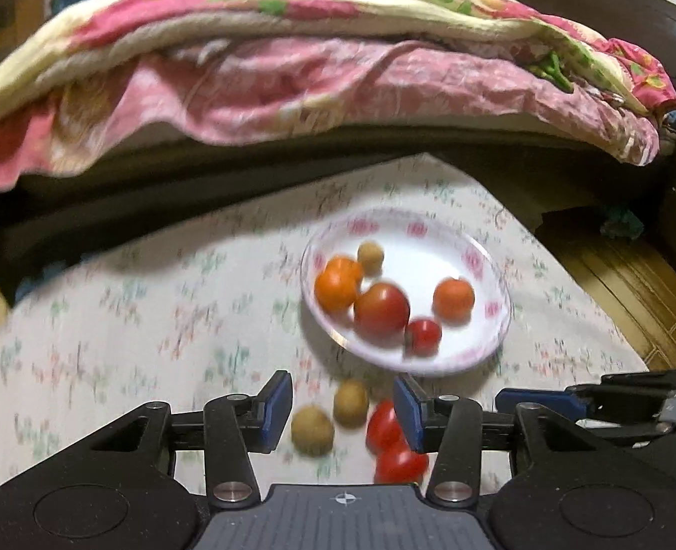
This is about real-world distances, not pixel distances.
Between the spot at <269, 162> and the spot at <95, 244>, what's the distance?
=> about 204 mm
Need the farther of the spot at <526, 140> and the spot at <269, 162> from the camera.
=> the spot at <526, 140>
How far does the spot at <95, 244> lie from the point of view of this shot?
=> about 330 mm
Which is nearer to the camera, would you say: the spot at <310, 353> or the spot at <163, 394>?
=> the spot at <163, 394>
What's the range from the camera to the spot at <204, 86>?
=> about 304 mm
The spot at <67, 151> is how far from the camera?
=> about 260 mm
